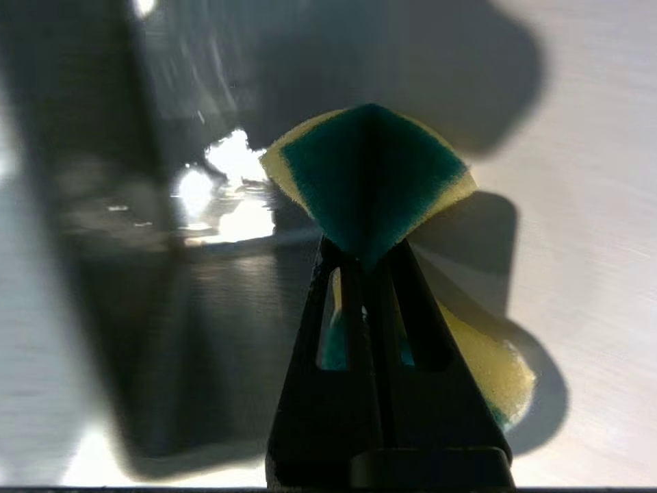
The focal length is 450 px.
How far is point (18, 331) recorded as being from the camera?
0.500ft

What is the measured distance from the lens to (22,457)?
0.167 meters

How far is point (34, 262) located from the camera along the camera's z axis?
0.154 meters

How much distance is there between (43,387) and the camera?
162 millimetres

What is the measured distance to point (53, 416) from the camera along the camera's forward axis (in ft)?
0.545

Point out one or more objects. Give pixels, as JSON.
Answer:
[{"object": "green-yellow sponge", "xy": [369, 178]}]

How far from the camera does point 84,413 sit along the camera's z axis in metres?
0.170

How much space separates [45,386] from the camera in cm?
16.2

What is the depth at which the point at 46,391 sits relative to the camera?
16.2 centimetres
